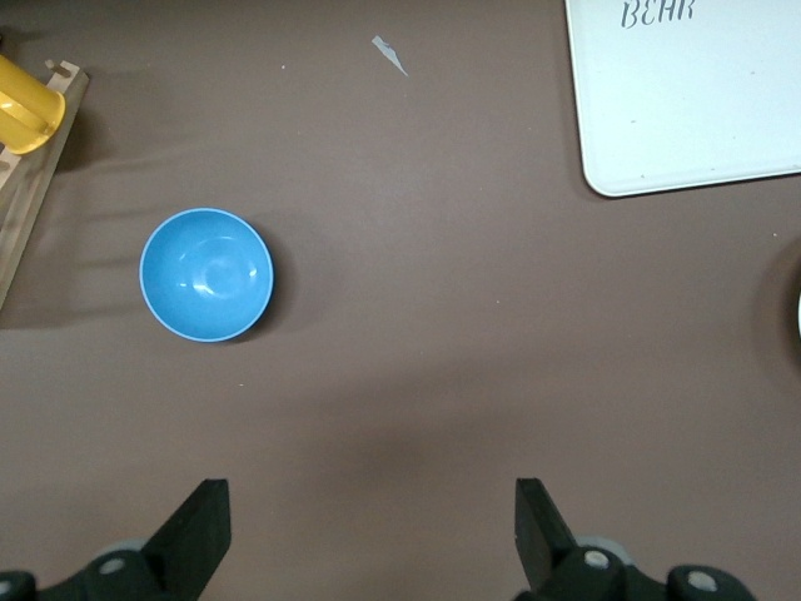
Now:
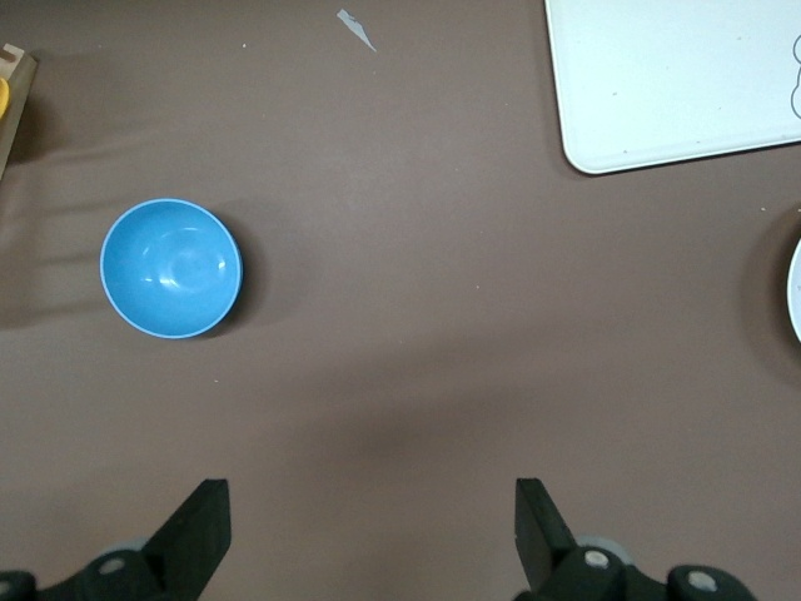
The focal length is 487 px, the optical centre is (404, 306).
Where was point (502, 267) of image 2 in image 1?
[522, 283]
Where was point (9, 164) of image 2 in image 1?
[57, 172]
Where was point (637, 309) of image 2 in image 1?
[651, 328]
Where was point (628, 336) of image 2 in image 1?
[643, 353]
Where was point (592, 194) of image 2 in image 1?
[610, 216]
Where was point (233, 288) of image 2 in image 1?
[264, 295]
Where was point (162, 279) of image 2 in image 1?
[195, 285]
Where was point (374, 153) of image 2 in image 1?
[403, 171]
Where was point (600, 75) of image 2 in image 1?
[619, 104]
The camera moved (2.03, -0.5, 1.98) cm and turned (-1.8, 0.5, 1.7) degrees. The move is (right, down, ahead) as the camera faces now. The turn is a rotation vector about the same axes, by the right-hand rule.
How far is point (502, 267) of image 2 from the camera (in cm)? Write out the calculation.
Same point in image 1: (522, 283)
Lens distortion: small
Without the rotation = (522, 283) rotated by (1.8, -0.5, -1.7) degrees = (517, 264)
Disparity in x = 517 - 502 = 15 px
Pixels from centre = 517 - 404 = 113 px
Depth = (focal length * move right - pixels from centre * move ahead) / disparity = (487 * 2.03 - 113 * 1.98) / 15 = (988.61 - 223.74) / 15 = 764.87 / 15 = 51.0 cm
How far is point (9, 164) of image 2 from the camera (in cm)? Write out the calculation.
Same point in image 1: (57, 172)
Lens distortion: small
Without the rotation = (57, 172) rotated by (1.8, -0.5, -1.7) degrees = (43, 165)
Disparity in x = 43 - 9 = 34 px
Pixels from centre = 43 - 404 = -361 px
Depth = (focal length * move right - pixels from centre * move ahead) / disparity = (487 * 2.03 - (-361) * 1.98) / 34 = (988.61 - (-714.78)) / 34 = 1703.39 / 34 = 50.1 cm
